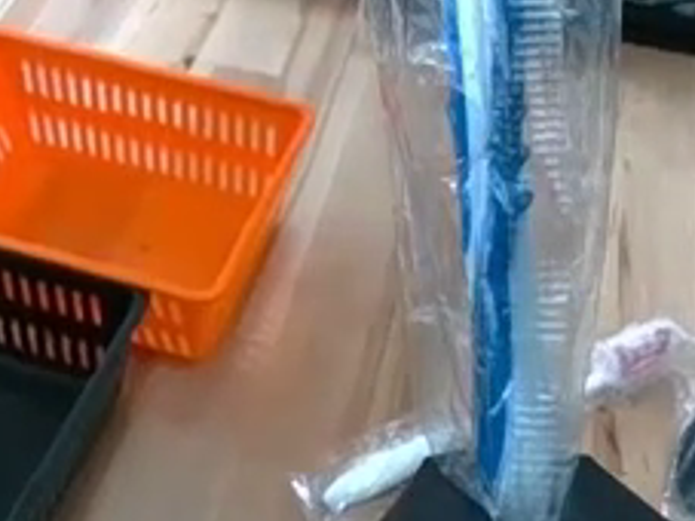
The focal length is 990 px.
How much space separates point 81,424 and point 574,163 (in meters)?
0.28

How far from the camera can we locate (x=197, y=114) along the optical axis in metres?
0.45

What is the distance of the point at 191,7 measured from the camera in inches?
23.65

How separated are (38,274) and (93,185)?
0.12 meters

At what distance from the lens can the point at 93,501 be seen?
0.36 meters

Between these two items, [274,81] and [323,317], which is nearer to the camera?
[323,317]

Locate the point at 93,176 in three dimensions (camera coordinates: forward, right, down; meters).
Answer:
(0.485, -0.119, -0.039)

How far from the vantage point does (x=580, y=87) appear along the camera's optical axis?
3.40 inches

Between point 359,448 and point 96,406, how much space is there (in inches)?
4.03

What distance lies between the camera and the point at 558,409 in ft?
0.29

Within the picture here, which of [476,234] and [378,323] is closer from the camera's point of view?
[476,234]

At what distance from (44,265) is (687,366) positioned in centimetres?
26.3

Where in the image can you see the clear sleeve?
(509,399)

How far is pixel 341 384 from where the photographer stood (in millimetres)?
409

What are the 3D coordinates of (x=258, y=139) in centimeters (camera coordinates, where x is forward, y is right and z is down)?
(45.1, -3.8, -5.3)

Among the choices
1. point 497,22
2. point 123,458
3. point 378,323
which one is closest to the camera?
point 497,22

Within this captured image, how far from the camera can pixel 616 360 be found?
41.8 centimetres

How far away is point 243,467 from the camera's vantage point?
0.38 meters
